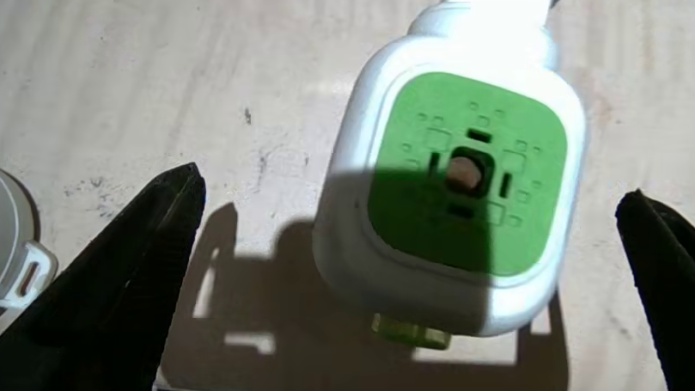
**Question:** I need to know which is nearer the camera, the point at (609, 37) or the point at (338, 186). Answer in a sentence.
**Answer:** That would be the point at (338, 186).

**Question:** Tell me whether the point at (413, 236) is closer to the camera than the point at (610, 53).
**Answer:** yes

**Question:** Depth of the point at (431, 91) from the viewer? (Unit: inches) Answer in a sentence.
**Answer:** I'd say 4.2in.

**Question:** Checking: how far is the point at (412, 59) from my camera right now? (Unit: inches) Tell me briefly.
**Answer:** About 4.3in from the camera.

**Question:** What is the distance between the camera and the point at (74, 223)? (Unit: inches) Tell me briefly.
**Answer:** Approximately 7.3in.

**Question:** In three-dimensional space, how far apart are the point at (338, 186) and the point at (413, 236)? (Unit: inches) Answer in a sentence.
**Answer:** I get 0.7in.

